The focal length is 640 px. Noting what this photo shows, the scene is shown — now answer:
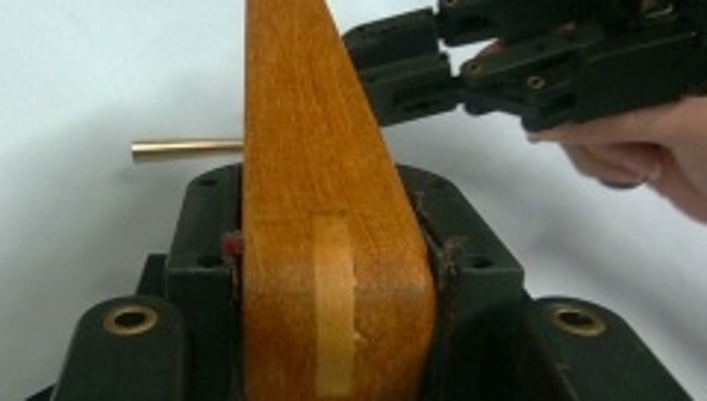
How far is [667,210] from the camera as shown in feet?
1.39

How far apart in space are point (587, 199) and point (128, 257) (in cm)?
27.1

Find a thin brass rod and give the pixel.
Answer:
(184, 151)

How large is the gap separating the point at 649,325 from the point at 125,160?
0.27m

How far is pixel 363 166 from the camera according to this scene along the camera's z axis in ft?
0.31

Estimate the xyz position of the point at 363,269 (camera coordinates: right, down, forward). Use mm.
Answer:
(1, 8, 76)

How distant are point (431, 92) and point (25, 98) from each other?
17.3 centimetres

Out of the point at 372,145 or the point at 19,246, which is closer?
the point at 372,145

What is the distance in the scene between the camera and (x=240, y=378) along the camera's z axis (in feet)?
0.26

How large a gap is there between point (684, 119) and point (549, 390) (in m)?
0.20

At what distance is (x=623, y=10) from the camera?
229 mm

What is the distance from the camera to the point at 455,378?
0.08 metres

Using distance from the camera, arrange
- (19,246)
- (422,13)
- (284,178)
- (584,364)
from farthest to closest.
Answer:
(422,13) > (19,246) > (284,178) > (584,364)

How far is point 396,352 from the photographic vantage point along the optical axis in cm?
7.7

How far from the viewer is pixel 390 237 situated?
0.265ft

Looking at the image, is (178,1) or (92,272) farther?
(178,1)

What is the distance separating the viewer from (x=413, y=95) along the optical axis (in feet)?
0.79

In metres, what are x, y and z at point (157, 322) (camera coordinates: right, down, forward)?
(-0.023, 0.014, 0.071)
